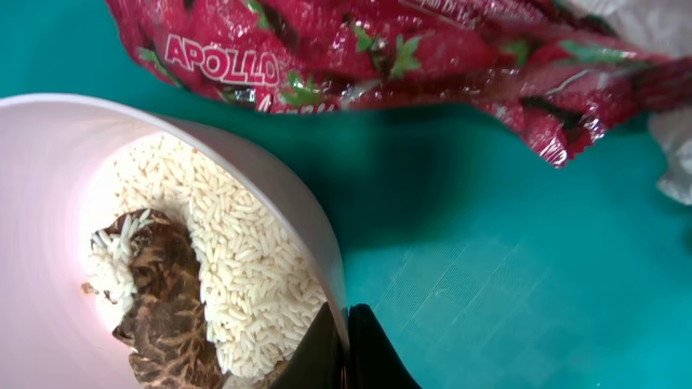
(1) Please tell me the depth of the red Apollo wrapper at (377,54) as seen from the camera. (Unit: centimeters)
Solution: 7.4 cm
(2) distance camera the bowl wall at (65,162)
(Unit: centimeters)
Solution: 10.9 cm
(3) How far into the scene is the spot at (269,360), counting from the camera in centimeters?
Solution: 11.6 cm
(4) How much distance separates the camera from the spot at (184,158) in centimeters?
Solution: 11.4 cm
